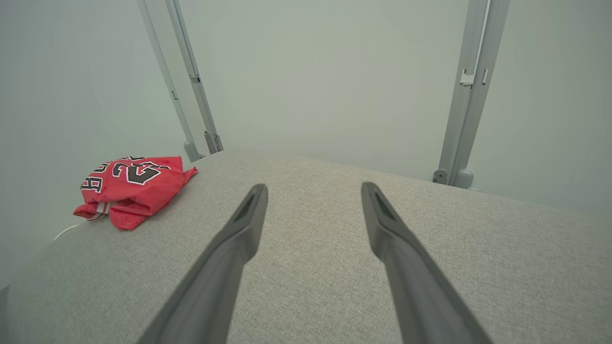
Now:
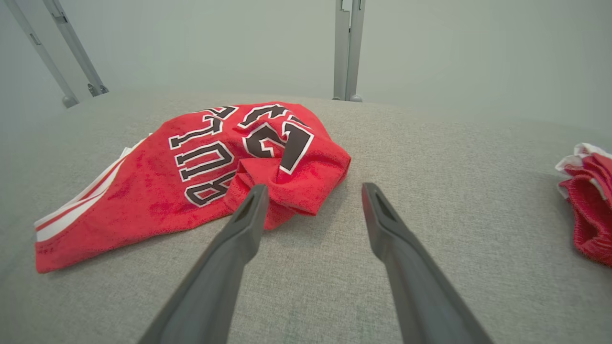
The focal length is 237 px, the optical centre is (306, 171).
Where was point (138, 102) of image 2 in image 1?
[253, 168]
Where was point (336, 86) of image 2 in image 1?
[443, 159]
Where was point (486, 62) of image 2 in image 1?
out of view
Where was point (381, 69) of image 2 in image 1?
[503, 148]
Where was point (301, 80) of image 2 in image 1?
[402, 150]
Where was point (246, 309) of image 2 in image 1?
out of view
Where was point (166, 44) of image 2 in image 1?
[275, 106]
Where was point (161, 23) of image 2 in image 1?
[274, 89]
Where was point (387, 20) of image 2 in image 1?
[518, 98]
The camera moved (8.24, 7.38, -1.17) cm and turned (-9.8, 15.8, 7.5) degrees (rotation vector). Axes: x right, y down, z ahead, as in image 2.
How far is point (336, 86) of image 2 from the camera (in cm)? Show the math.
In image 1: (443, 159)
Lens distortion: small
Without the rotation = (443, 159) rotated by (9.8, -15.8, -7.5) degrees = (364, 109)
Shift in x = 364 - 336 = 28 px
Pixels from centre = 364 - 306 = 58 px
Depth = (focal length · move right - pixels from centre · move ahead) / shift = (237 · 8.24 - 58 · (-1.17)) / 28 = (1952.88 - (-67.86)) / 28 = 2020.74 / 28 = 72.2 cm
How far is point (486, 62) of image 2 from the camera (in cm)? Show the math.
In image 1: out of view, so can't triangulate
Estimated depth ≈ 57.9 cm
